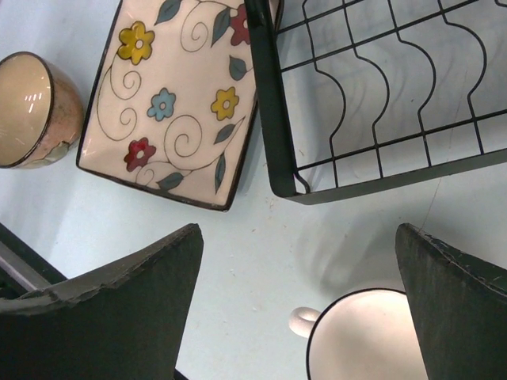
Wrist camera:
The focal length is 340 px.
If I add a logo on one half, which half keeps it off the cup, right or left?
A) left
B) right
B)
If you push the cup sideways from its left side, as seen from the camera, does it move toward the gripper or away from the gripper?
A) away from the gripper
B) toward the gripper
B)
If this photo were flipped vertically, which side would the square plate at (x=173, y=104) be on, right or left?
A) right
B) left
B)
